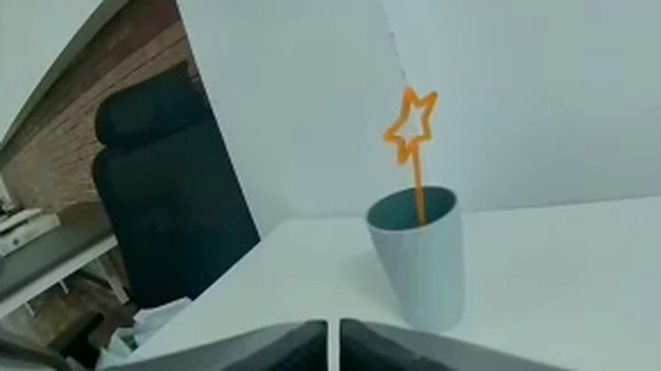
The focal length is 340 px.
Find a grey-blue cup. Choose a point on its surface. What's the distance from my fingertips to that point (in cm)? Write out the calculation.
Where the fingertips would meet: pixel (311, 319), depth ≈ 10.7 cm
Grey-blue cup: pixel (424, 261), depth ≈ 24.9 cm
Forward = object depth − fingertip depth = 24.9 − 10.7 = 14.2 cm
Right of the fingertips ≈ 7.7 cm
Down from the fingertips ≈ 2.5 cm
Distance = √(forward² + right² + down²) = √(14.2² + 7.7² + 2.5²) = 16.3 cm
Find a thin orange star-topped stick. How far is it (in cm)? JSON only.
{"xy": [408, 148], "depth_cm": 19.0}
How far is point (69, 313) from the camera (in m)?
2.02
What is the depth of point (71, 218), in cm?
140.4
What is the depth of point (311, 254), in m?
0.49
